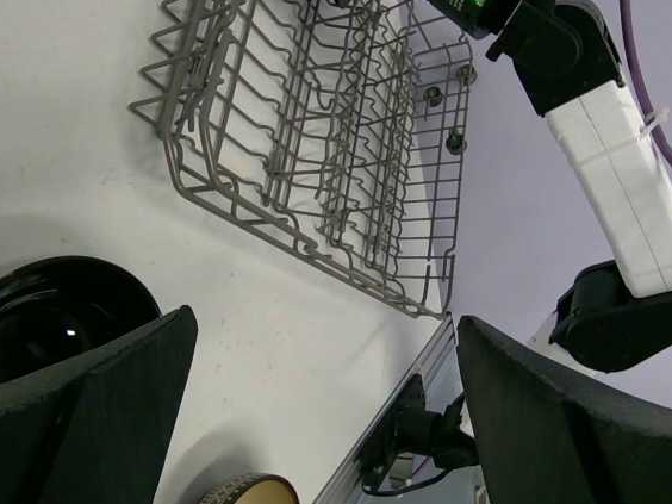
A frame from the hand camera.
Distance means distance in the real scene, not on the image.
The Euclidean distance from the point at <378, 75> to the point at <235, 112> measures 298 millimetres.
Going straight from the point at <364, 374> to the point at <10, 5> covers 507 millimetres.
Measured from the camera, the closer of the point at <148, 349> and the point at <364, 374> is the point at <148, 349>.
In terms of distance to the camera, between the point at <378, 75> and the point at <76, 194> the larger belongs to the point at <378, 75>.
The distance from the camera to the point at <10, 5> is 271 millimetres.
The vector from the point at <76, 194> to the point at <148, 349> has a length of 228 millimetres.
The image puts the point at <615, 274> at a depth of 406 millimetres.
